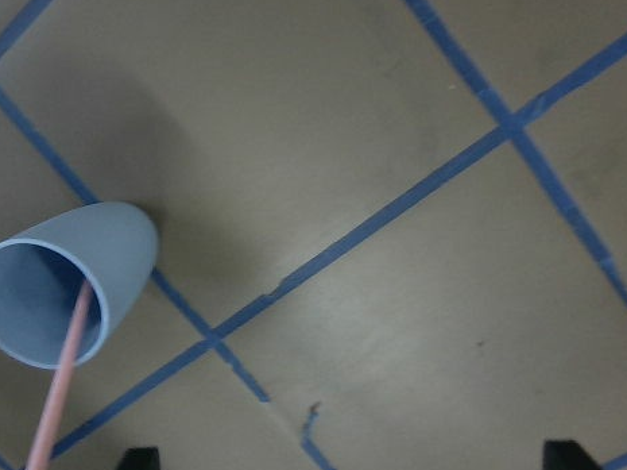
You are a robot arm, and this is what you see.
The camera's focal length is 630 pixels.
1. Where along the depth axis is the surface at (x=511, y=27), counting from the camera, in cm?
34.6 centimeters
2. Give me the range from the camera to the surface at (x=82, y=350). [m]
0.348 meters
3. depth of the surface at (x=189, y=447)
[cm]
49.3 centimeters
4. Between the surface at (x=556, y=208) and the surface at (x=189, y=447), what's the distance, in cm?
32.5 centimeters
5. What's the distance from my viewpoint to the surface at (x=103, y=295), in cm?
32.8 centimeters
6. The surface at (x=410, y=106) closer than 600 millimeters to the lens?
Yep
